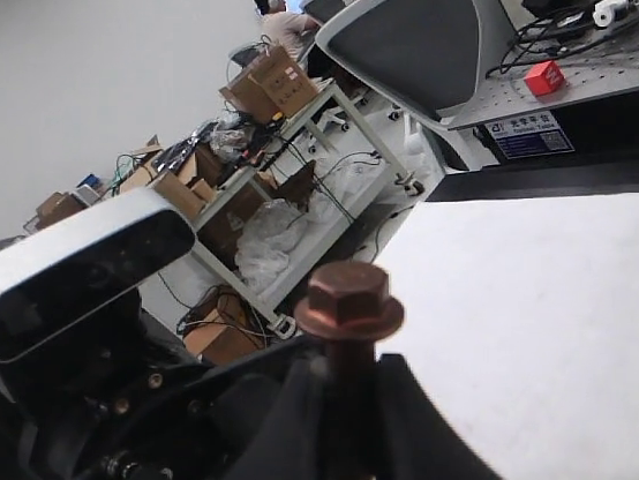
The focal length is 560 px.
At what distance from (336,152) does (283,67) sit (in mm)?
740

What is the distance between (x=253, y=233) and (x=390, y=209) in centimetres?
61.8

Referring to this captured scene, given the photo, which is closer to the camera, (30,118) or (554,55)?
(554,55)

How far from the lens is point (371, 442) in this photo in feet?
0.344

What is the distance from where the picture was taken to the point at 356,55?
1305 mm

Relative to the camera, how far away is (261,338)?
96.09 inches

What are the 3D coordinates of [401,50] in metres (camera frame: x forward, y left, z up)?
(1.200, -0.177, 0.406)

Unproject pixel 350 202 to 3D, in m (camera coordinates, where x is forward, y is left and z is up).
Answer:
(2.471, -0.134, 0.165)

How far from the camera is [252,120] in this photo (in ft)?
7.480

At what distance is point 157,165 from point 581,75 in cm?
187.3

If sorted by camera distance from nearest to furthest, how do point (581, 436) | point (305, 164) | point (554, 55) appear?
point (581, 436), point (554, 55), point (305, 164)

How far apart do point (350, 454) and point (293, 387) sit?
0.017 metres

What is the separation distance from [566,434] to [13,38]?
340.1 centimetres

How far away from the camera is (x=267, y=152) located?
2178 mm

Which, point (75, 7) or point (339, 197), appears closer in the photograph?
point (339, 197)

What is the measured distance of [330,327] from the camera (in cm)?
9.6

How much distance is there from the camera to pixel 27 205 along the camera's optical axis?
3.173 metres

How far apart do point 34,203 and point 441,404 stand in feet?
10.333

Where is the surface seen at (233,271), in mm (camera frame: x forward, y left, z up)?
(2518, 378, -140)

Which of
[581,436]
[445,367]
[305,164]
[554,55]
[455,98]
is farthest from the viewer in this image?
[305,164]

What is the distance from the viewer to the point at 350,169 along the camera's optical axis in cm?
255.4

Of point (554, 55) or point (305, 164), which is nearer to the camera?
point (554, 55)

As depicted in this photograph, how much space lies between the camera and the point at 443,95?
1.282 metres
